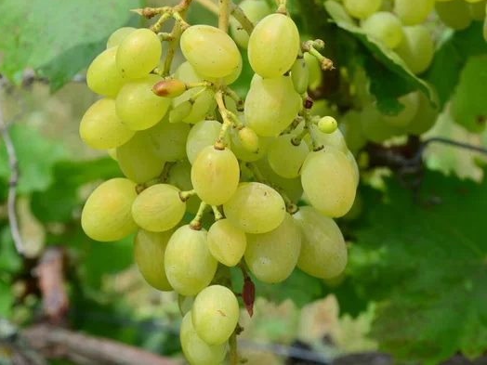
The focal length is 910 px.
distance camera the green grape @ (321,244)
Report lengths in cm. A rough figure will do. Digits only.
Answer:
29
